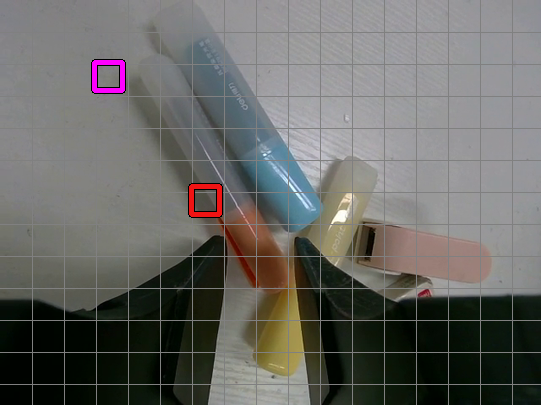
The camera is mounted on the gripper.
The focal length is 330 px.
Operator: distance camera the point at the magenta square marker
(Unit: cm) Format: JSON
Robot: {"value_cm": 14.7}
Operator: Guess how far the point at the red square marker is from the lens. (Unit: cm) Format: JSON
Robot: {"value_cm": 16.2}
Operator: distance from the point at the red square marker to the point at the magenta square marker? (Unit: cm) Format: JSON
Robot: {"value_cm": 7.0}
